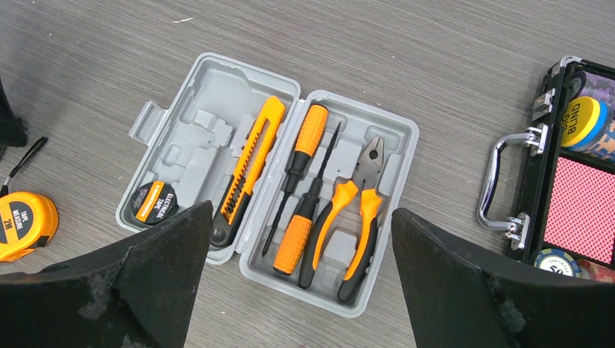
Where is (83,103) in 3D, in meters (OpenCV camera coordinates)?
(-0.252, -0.080, 0.360)

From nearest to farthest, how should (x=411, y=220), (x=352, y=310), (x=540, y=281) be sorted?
(x=540, y=281) < (x=411, y=220) < (x=352, y=310)

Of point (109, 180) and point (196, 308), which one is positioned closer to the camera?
point (196, 308)

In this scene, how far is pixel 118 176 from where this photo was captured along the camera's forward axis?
0.34m

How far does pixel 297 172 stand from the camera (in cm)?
31.4

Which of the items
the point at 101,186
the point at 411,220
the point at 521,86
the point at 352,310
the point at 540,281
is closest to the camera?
the point at 540,281

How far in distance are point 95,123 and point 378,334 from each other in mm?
368

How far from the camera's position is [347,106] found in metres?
0.33

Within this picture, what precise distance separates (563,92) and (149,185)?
424mm

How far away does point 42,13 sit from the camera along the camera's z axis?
1.286 feet

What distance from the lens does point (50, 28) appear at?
0.39 m

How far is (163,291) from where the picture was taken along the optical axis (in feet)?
0.33

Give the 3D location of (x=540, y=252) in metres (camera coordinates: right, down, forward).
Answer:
(0.209, 0.071, 0.286)

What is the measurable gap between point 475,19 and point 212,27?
1.041 ft

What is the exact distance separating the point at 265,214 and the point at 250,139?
0.253ft

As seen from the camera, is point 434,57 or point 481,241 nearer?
point 481,241

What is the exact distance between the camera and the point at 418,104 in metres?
0.36

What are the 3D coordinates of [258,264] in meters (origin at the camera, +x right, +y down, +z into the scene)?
(-0.046, 0.085, 0.300)

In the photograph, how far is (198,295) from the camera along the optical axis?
0.31 meters

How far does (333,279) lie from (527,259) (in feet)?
0.56

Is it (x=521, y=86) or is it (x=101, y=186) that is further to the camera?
(x=521, y=86)

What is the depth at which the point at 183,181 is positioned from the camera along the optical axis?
31.7cm

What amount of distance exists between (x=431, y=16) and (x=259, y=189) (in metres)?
0.29
